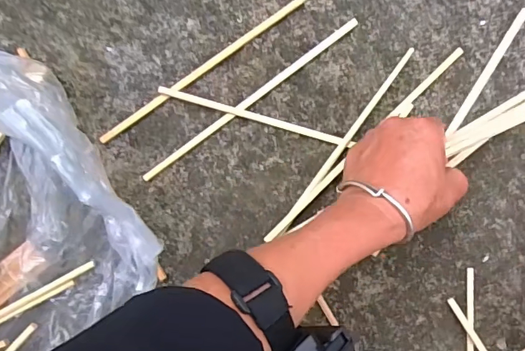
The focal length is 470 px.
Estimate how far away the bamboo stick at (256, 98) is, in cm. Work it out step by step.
Opposite edges: (143, 178), (357, 21)
True size ≈ 23.2 cm
Apparent size = √((357 − 143)² + (178 − 21)²) = 265 px
Distance from the camera = focal length × true size ÷ apparent size = 470 × 23.2 ÷ 265 = 41.1 cm
